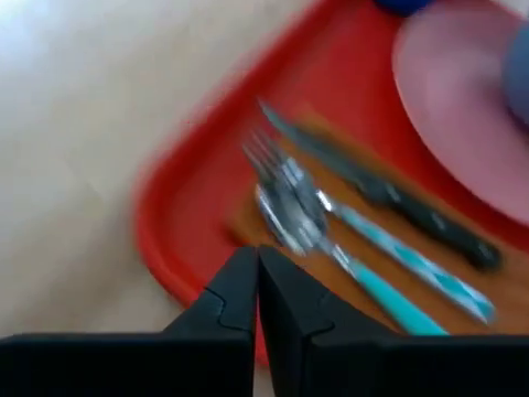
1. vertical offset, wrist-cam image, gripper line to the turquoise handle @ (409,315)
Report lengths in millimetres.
Down 100 millimetres
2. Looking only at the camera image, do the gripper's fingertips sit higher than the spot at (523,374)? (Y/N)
Y
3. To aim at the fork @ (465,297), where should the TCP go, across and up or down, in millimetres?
Right 161 millimetres, then down 96 millimetres
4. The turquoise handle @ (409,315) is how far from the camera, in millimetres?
241 millimetres
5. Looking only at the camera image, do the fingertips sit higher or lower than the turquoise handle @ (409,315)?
Higher
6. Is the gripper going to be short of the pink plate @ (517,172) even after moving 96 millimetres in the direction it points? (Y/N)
Y
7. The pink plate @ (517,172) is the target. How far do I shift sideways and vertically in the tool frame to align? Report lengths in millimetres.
Right 252 millimetres, then down 29 millimetres
